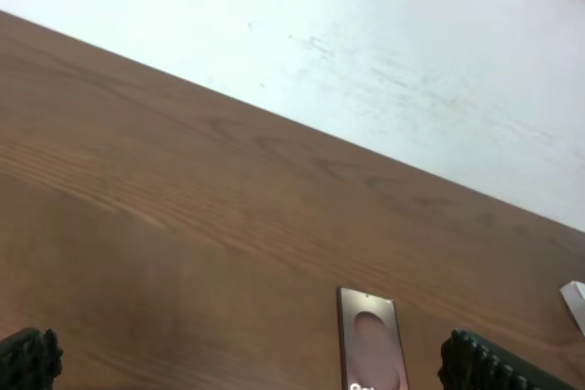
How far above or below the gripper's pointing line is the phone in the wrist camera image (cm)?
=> The gripper's vertical error to the phone, expressed in its own frame, is 29.3 cm down.
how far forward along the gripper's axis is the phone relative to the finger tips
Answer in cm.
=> Depth-wise, along the approach, the phone lies in front of the fingers by 24.5 cm.
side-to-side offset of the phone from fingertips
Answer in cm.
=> The left/right displacement of the phone relative to the tool tip is 13.6 cm right.
